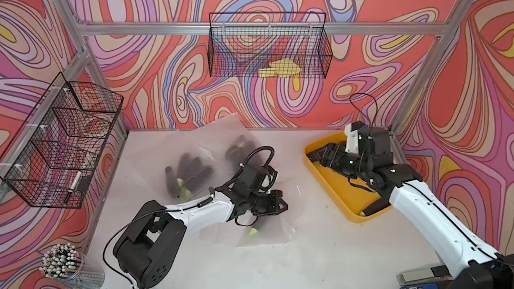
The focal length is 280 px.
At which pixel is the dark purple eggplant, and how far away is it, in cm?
(171, 184), 101.9 cm
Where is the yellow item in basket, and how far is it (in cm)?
(282, 68), 92.7 cm
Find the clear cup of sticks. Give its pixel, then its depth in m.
(65, 263), 0.693 m
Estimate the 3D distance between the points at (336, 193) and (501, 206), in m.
0.419
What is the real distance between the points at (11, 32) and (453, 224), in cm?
101.6
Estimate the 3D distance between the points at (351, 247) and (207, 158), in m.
0.601
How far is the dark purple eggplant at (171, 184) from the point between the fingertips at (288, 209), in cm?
43.4
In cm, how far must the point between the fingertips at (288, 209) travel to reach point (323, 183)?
17.9
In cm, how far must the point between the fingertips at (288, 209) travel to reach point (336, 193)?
18.4
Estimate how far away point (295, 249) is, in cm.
89.5
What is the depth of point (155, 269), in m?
0.467
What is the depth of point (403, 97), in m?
1.141
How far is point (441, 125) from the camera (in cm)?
97.4
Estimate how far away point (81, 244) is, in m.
0.952
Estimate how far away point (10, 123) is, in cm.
66.5
